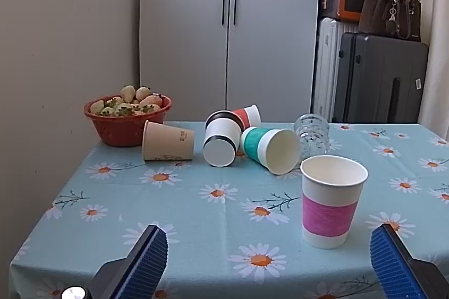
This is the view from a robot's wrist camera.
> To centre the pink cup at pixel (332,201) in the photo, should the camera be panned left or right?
right
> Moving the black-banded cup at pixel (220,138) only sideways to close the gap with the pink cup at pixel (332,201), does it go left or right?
right
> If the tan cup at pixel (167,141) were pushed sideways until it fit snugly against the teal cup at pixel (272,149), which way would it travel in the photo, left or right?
right
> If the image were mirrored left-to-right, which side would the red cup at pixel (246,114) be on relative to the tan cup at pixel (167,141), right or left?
left
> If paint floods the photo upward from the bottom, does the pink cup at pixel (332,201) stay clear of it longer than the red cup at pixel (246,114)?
no
